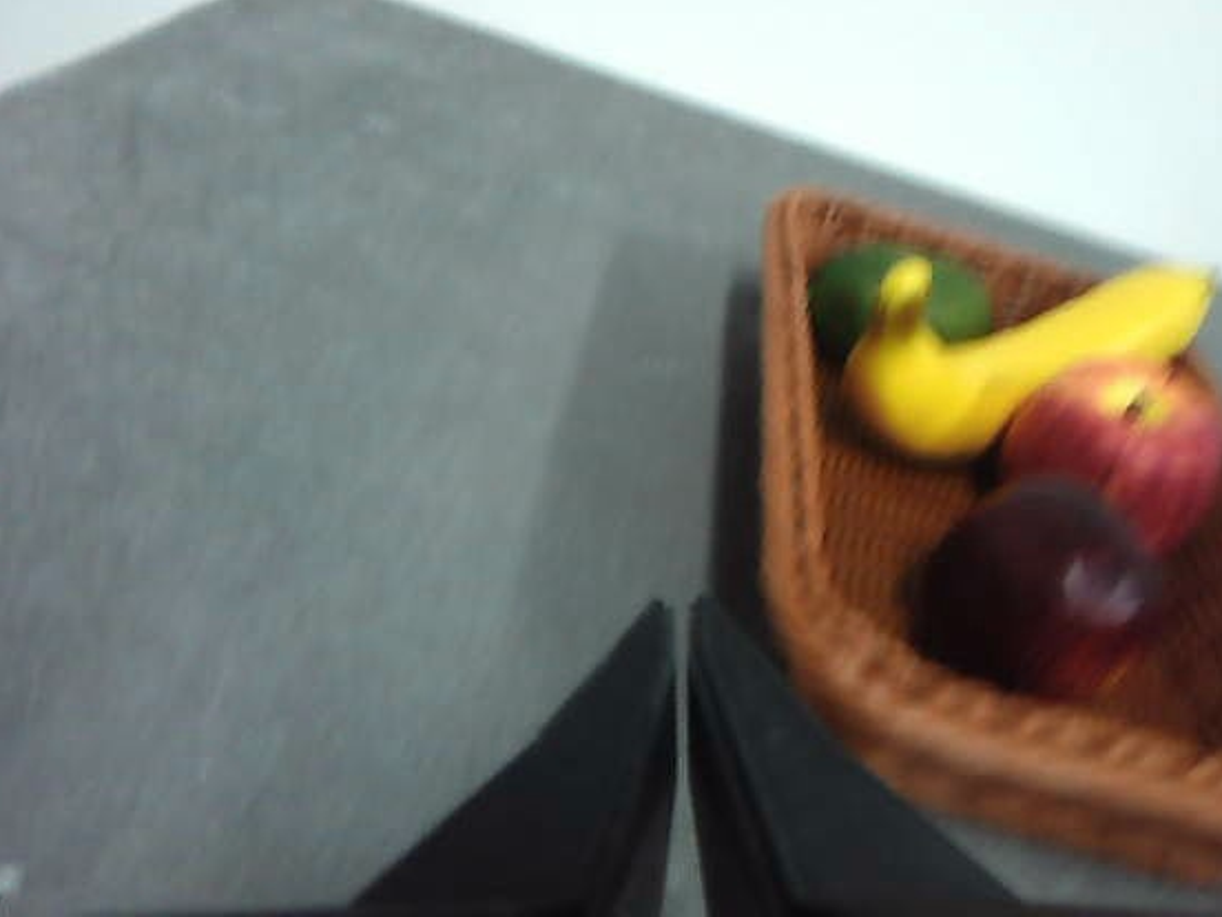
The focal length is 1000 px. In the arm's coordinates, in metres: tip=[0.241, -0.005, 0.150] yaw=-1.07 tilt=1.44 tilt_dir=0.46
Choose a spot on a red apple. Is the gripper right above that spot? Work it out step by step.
Red apple: at (1132, 428)
Going straight down, the gripper lands: below the image
Error right in the image ~ 0.166 m
Error up in the image ~ 0.192 m
Image right, in the arm's axes = (cos(yaw), sin(yaw)) = (cos(-1.07), sin(-1.07)) = (0.480, -0.877)
Image up, in the arm's axes = (-sin(yaw), cos(yaw)) = (0.877, 0.480)
Move = error right * image right + error up * image up = 0.166 * (0.480, -0.877) + 0.192 * (0.877, 0.480) = (0.248, -0.053) m
Target = tip + move = (0.241, -0.005) + (0.248, -0.053) = (0.489, -0.058) m
Distance to move = sqrt(0.248**2 + (-0.053)**2) = 0.254 m
Lined up (within 0.02 m)? 0.254 >= 0.02, so no
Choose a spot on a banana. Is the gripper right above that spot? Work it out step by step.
Banana: at (939, 397)
Going straight down, the gripper lands: below the image
Error right in the image ~ 0.112 m
Error up in the image ~ 0.217 m
Image right, in the arm's axes = (cos(yaw), sin(yaw)) = (cos(-1.07), sin(-1.07)) = (0.480, -0.877)
Image up, in the arm's axes = (-sin(yaw), cos(yaw)) = (0.877, 0.480)
Move = error right * image right + error up * image up = 0.112 * (0.480, -0.877) + 0.217 * (0.877, 0.480) = (0.244, 0.006) m
Target = tip + move = (0.241, -0.005) + (0.244, 0.006) = (0.485, 0.001) m
Distance to move = sqrt(0.244**2 + 0.006**2) = 0.244 m
Lined up (within 0.02 m)? 0.244 >= 0.02, so no
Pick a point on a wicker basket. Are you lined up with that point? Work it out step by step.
Wicker basket: at (1169, 789)
Going straight down, the gripper lands: below the image
Error right in the image ~ 0.131 m
Error up in the image ~ 0.060 m
Image right, in the arm's axes = (cos(yaw), sin(yaw)) = (cos(-1.07), sin(-1.07)) = (0.480, -0.877)
Image up, in the arm's axes = (-sin(yaw), cos(yaw)) = (0.877, 0.480)
Move = error right * image right + error up * image up = 0.131 * (0.480, -0.877) + 0.060 * (0.877, 0.480) = (0.116, -0.086) m
Target = tip + move = (0.241, -0.005) + (0.116, -0.086) = (0.357, -0.091) m
Distance to move = sqrt(0.116**2 + (-0.086)**2) = 0.144 m
Lined up (within 0.02 m)? 0.144 >= 0.02, so no
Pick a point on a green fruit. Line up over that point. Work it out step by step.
Green fruit: at (846, 284)
Going straight down, the gripper lands: below the image
Error right in the image ~ 0.085 m
Error up in the image ~ 0.285 m
Image right, in the arm's axes = (cos(yaw), sin(yaw)) = (cos(-1.07), sin(-1.07)) = (0.480, -0.877)
Image up, in the arm's axes = (-sin(yaw), cos(yaw)) = (0.877, 0.480)
Move = error right * image right + error up * image up = 0.085 * (0.480, -0.877) + 0.285 * (0.877, 0.480) = (0.291, 0.062) m
Target = tip + move = (0.241, -0.005) + (0.291, 0.062) = (0.532, 0.057) m
Distance to move = sqrt(0.291**2 + 0.062**2) = 0.298 m
Lined up before moving (within 0.02 m)? 0.298 >= 0.02, so no
